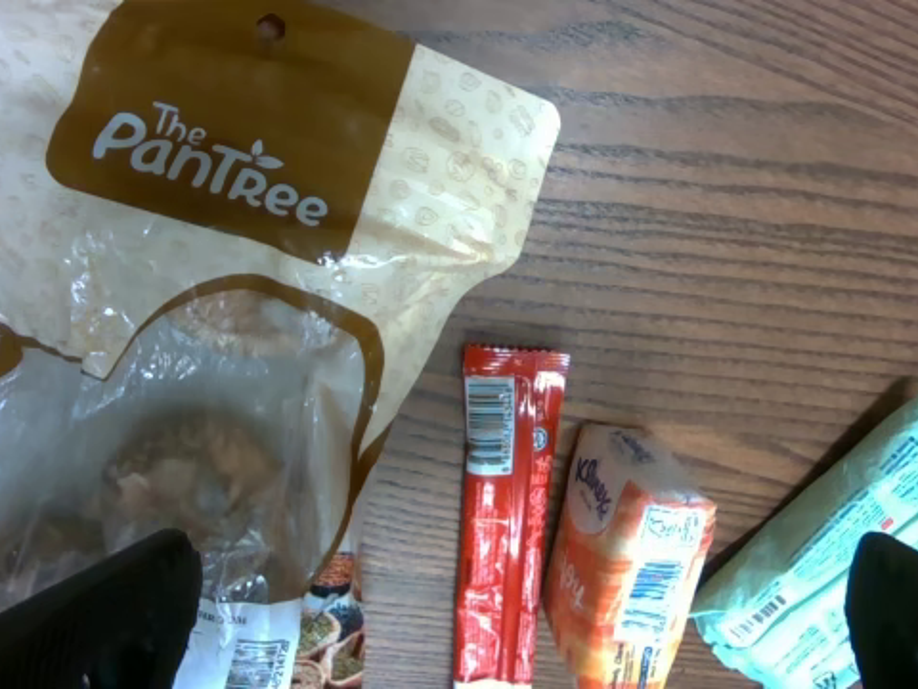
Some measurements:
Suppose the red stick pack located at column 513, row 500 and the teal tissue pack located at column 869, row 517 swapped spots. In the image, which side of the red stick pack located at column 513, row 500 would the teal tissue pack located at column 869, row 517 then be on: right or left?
Left

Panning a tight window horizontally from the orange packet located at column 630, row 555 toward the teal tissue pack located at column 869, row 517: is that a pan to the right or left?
Right

